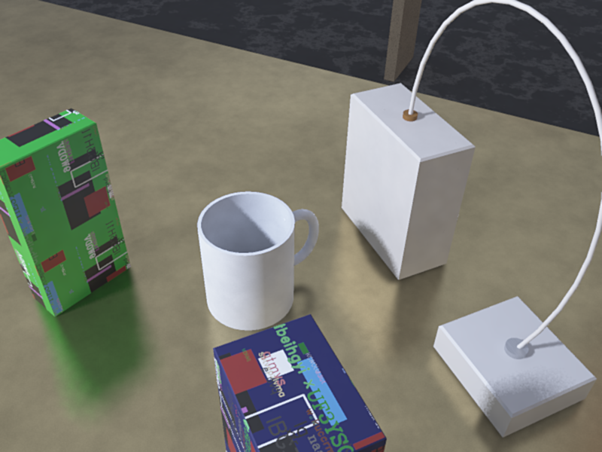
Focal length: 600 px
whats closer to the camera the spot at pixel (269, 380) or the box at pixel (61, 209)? Weighing the spot at pixel (269, 380) against the box at pixel (61, 209) for camera distance, the nearer is the spot at pixel (269, 380).
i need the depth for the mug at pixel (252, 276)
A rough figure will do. The image puts the mug at pixel (252, 276) at a depth of 53 centimetres.
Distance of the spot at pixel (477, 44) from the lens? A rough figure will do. The depth at the spot at pixel (477, 44) is 296 centimetres.
